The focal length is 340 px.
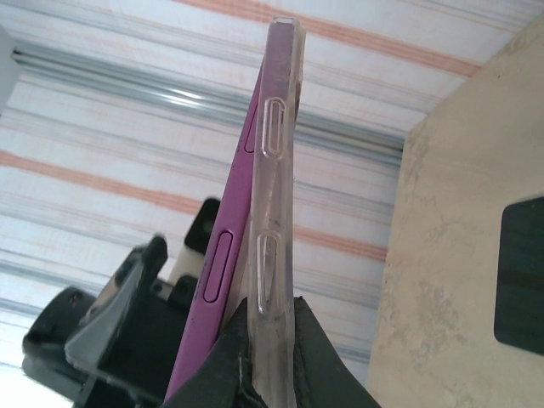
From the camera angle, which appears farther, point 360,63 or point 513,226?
point 360,63

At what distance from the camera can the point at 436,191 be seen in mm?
559

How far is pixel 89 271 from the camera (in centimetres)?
72.1

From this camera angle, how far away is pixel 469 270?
421 millimetres

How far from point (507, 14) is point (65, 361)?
23.84 inches

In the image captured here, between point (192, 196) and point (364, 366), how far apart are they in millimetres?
530

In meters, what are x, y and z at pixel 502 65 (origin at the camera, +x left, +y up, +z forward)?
(-0.323, 0.189, 0.460)

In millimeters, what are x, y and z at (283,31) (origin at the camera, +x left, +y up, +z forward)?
(-4, 54, 105)

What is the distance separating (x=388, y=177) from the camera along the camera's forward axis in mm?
808

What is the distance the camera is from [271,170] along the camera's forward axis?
8.5cm

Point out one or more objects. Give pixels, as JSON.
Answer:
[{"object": "clear case", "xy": [276, 212]}]

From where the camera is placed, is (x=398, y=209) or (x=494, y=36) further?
(x=398, y=209)

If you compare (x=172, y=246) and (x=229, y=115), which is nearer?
(x=172, y=246)

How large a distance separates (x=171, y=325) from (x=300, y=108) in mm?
648

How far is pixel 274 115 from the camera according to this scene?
0.092 meters

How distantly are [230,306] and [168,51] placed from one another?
704mm

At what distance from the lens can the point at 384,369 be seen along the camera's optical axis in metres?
0.582

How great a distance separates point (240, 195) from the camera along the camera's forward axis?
0.101 meters
